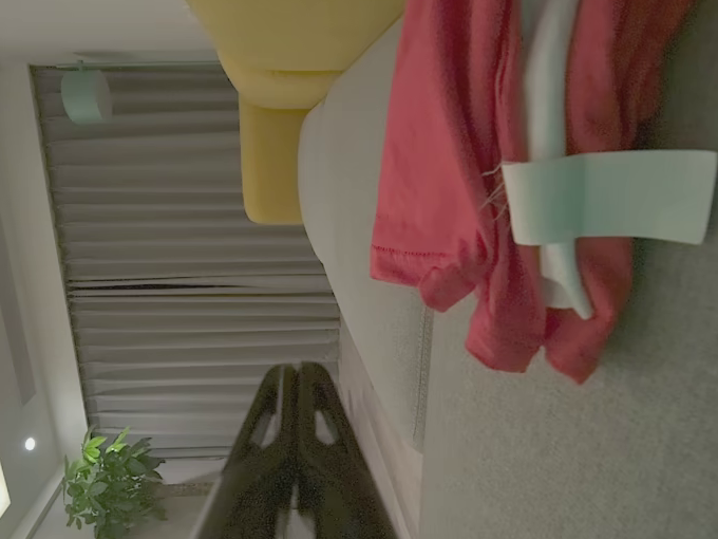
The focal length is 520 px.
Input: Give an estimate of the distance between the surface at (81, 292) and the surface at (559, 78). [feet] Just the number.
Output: 13
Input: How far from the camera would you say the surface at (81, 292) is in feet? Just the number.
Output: 12
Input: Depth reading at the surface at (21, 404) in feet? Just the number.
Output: 11
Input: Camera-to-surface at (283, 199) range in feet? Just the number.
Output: 9
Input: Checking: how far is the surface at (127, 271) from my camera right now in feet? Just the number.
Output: 12
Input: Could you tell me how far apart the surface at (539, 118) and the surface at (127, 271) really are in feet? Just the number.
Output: 13
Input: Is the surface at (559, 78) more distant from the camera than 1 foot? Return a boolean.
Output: False
